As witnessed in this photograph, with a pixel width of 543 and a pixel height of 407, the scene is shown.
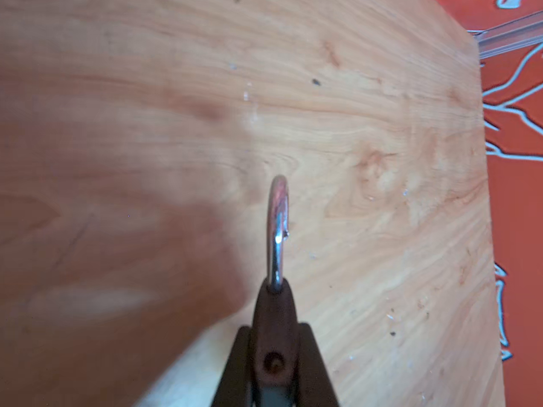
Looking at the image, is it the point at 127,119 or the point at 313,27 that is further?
the point at 313,27

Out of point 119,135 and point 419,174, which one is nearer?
point 119,135

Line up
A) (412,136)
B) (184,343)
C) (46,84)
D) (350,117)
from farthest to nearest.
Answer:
1. (412,136)
2. (350,117)
3. (184,343)
4. (46,84)

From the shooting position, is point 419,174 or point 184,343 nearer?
point 184,343

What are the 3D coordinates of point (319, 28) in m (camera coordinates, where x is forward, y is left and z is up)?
(0.149, -0.026, 0.089)

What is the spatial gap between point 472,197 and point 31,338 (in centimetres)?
43.5

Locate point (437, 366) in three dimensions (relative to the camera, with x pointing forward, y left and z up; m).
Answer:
(0.270, -0.148, -0.135)

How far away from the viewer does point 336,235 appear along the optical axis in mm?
160

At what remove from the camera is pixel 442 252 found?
285mm

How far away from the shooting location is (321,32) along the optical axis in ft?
0.493

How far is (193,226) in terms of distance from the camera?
3.95 inches

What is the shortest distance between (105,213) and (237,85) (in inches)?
2.57

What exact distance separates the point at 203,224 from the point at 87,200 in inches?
1.45

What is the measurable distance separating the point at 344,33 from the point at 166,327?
0.168 metres

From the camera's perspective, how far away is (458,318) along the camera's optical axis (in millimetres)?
317

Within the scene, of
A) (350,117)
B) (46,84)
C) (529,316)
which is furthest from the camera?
(529,316)

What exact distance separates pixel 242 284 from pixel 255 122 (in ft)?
0.204

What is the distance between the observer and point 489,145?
0.497 metres

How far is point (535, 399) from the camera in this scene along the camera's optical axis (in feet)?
1.700

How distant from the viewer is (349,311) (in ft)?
0.557

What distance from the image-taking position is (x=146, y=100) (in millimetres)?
88

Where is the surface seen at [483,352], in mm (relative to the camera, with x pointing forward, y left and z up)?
(386, -271, -177)

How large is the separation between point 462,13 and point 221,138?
43.9 centimetres
